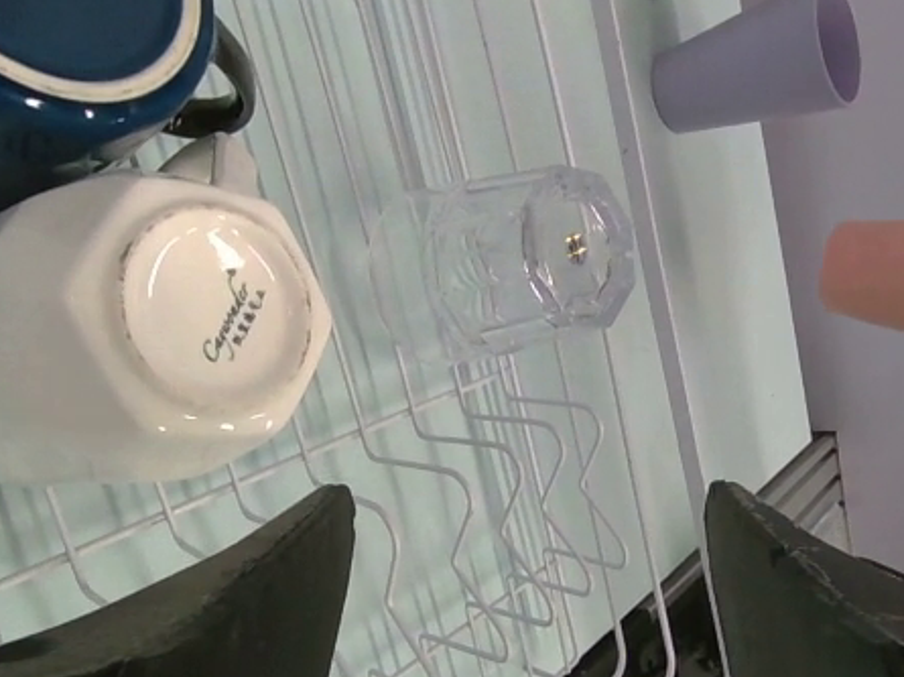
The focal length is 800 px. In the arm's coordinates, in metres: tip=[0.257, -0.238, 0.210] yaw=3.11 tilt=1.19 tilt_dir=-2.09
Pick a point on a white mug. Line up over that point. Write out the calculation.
White mug: at (124, 326)
Going straight down, the gripper lands at: (102, 490)
Error right in the picture ≈ -0.047 m (measured parallel to the ground, though from here the point appears right of the landing spot)
Error up in the picture ≈ 0.036 m
Picture right, in the arm's axes = (cos(yaw), sin(yaw)) = (cos(3.11), sin(3.11)) = (-1.000, 0.032)
Picture up, in the arm's axes = (-sin(yaw), cos(yaw)) = (-0.032, -1.000)
Move = error right × picture right + error up × picture up = -0.047 × (-1.000, 0.032) + 0.036 × (-0.032, -1.000) = (0.046, -0.038) m
Goal = tip + move = (0.257, -0.238) + (0.046, -0.038) = (0.303, -0.276) m
Distance to move = √(0.046² + (-0.038)²) = 0.060 m
Lined up before moving (within 0.02 m)? 0.060 ≥ 0.02, so no
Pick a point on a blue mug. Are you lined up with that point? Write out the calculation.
Blue mug: at (25, 33)
Going straight down, the gripper lands at: (102, 490)
Error right in the picture ≈ -0.059 m
Error up in the picture ≈ 0.104 m
Picture right, in the arm's axes = (cos(yaw), sin(yaw)) = (cos(3.11), sin(3.11)) = (-1.000, 0.032)
Picture up, in the arm's axes = (-sin(yaw), cos(yaw)) = (-0.032, -1.000)
Move = error right × picture right + error up × picture up = -0.059 × (-1.000, 0.032) + 0.104 × (-0.032, -1.000) = (0.056, -0.106) m
Goal = tip + move = (0.257, -0.238) + (0.056, -0.106) = (0.313, -0.344) m
Distance to move = √(0.056² + (-0.106)²) = 0.120 m
Lined up (within 0.02 m)? 0.120 ≥ 0.02, so no
